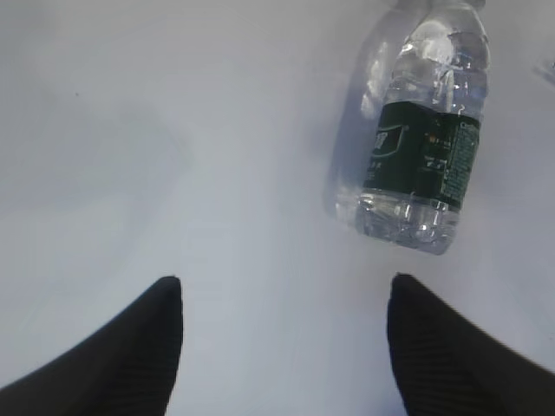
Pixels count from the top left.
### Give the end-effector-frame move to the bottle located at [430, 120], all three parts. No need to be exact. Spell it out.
Eight centimetres right; two centimetres up; fourteen centimetres forward

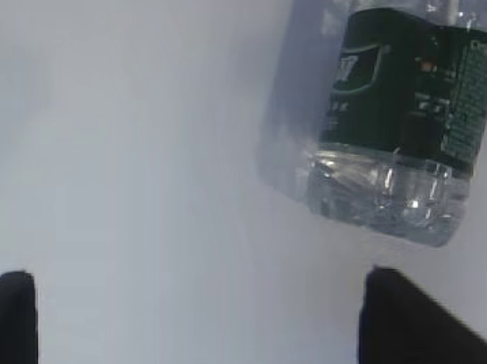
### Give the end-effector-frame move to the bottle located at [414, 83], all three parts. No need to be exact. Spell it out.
Eight centimetres right; one centimetre up; fourteen centimetres forward

